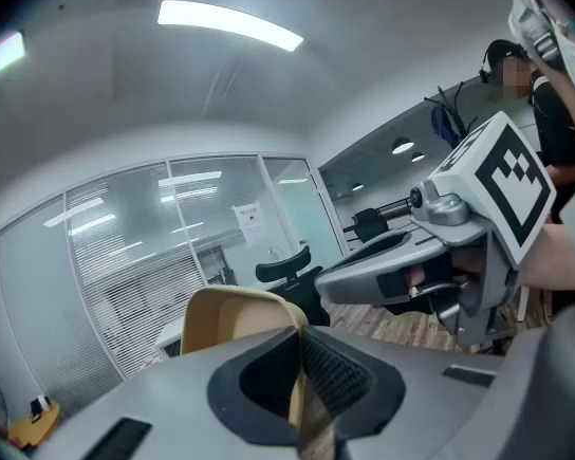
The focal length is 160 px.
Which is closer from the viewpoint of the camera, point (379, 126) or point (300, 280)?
point (300, 280)

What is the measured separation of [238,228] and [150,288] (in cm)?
98.5

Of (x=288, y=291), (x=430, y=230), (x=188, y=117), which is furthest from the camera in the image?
(x=188, y=117)

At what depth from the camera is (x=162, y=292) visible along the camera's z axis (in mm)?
1087

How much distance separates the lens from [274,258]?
70.56 inches

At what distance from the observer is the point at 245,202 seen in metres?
1.77

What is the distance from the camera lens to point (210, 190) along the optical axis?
1.58 meters

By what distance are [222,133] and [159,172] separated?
92.9cm

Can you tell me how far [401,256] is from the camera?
8.4cm

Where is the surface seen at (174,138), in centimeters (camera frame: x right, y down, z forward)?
(-125.6, -104.6, 147.3)

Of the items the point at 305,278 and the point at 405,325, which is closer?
the point at 305,278

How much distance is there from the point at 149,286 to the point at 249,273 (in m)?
0.93

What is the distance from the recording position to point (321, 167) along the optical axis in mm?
2593

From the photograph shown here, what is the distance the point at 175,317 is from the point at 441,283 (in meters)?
1.61

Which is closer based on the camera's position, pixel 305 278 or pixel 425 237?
pixel 425 237

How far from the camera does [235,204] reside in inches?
66.80

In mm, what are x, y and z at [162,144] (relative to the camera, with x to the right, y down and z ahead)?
(-1341, -940, 1381)

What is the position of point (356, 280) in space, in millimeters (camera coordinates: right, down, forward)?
(47, 34, 100)

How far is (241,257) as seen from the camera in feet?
5.18

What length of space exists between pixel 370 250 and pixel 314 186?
8.411 ft

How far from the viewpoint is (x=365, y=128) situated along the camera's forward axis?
1.92 metres

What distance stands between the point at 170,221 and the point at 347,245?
2418mm

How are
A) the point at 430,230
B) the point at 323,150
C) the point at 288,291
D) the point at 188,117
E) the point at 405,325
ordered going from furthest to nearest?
the point at 323,150 → the point at 188,117 → the point at 405,325 → the point at 288,291 → the point at 430,230
